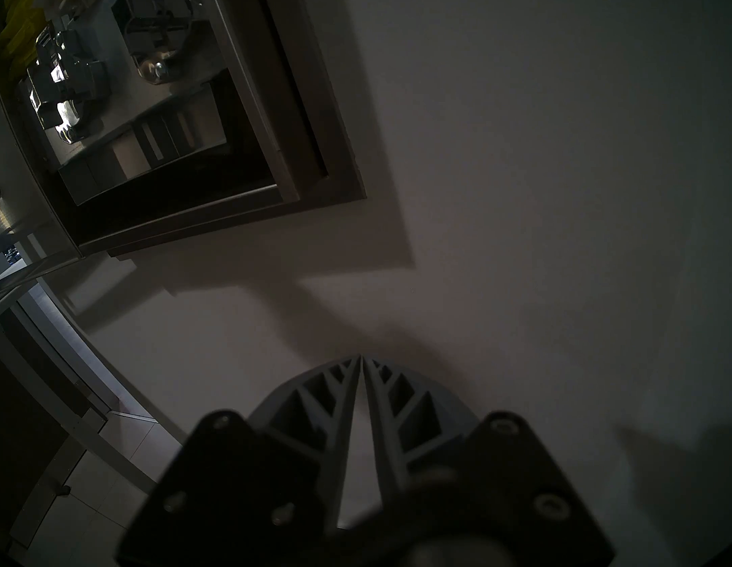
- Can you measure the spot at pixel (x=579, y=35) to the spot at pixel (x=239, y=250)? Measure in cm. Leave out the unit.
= 32.2
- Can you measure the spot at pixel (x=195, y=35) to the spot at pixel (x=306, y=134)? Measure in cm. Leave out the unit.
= 9.5
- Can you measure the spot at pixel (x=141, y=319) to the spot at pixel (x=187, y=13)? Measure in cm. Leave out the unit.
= 41.9
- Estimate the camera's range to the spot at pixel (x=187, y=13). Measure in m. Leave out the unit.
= 0.158
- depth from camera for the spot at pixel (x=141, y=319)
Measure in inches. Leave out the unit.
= 17.5
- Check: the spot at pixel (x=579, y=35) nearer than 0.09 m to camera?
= No
